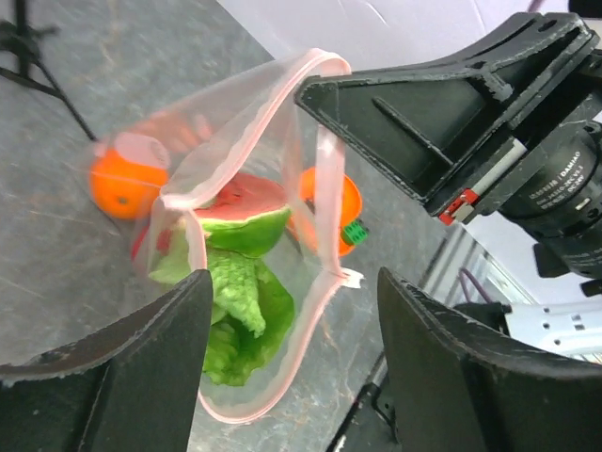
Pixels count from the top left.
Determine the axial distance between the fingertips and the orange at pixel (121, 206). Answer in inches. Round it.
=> Roughly 8 inches ahead of the tips.
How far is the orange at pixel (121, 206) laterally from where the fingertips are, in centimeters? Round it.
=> Probably 18 centimeters left.
